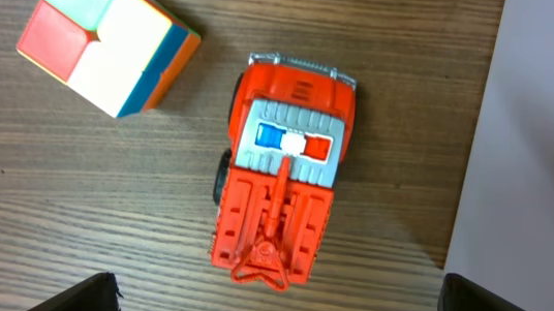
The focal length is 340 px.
> left or right of the jaws: the multicoloured puzzle cube
Answer in JSON.
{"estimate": "left"}
> Up or down in my own frame, to aim at the multicoloured puzzle cube? Answer in JSON.
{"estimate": "up"}
